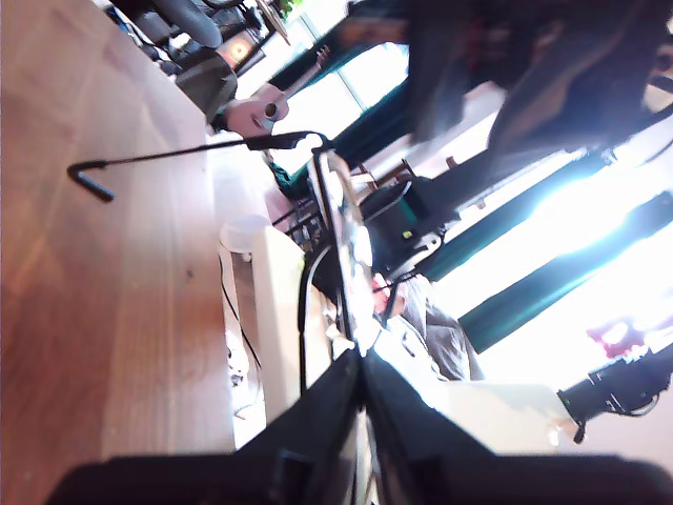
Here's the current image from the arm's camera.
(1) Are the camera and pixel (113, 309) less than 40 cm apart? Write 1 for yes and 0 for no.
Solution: 1
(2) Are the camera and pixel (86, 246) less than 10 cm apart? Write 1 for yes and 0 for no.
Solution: 0
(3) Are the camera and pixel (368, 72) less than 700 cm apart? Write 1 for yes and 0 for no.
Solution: 1
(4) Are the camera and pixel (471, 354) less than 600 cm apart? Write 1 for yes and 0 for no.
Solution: 1
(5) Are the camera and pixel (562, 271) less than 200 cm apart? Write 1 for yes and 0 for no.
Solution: 0
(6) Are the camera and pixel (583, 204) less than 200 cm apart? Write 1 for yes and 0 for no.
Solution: 0
